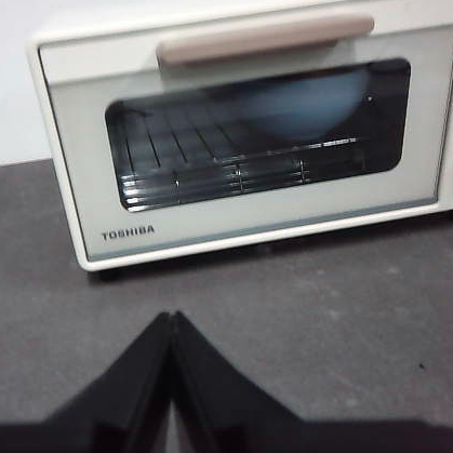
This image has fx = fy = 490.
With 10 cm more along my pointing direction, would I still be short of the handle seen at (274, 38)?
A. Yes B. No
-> A
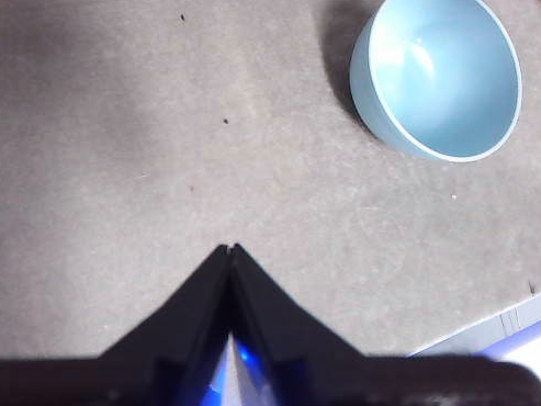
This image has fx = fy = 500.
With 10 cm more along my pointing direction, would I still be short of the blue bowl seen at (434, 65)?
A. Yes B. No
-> A
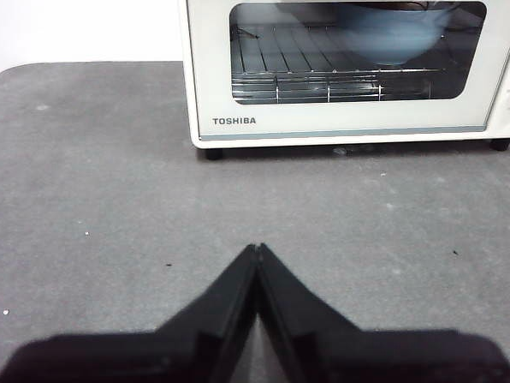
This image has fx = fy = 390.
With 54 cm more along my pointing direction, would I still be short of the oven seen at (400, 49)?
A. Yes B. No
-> B
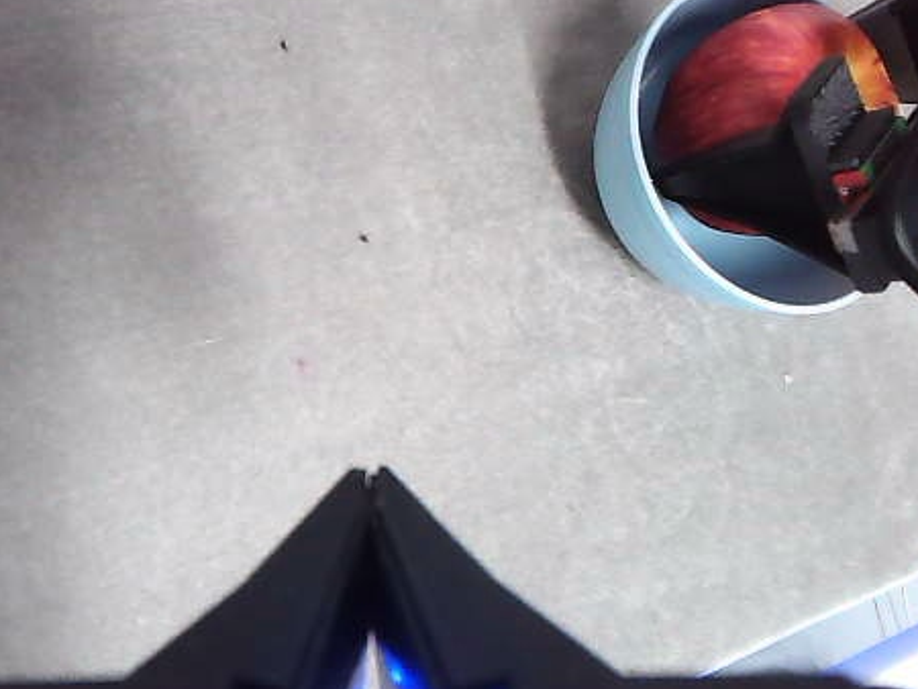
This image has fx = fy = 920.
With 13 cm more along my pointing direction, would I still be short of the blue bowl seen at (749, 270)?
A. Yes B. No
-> A
